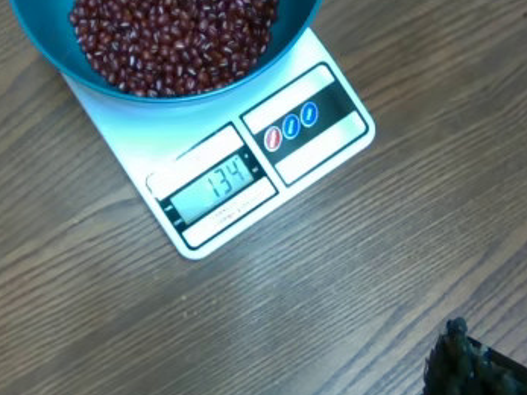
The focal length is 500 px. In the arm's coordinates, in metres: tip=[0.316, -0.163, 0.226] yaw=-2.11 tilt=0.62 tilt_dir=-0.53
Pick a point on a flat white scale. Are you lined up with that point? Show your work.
Flat white scale: at (322, 121)
Spot straight below the gripper: (203, 290)
Offset right in the picture ≈ 0.076 m
Offset up in the picture ≈ 0.110 m
Picture right, in the arm's axes = (cos(yaw), sin(yaw)) = (cos(-2.11), sin(-2.11)) = (-0.513, -0.858)
Picture up, in the arm's axes = (-sin(yaw), cos(yaw)) = (0.858, -0.513)
Move = offset right * picture right + offset up * picture up = 0.076 * (-0.513, -0.858) + 0.110 * (0.858, -0.513) = (0.055, -0.122) m
Target = tip + move = (0.316, -0.163) + (0.055, -0.122) = (0.371, -0.285) m
Length of the move = sqrt(0.055^2 + (-0.122)^2) = 0.134 m
Lined up (within 0.02 m)? 0.134 >= 0.02, so no
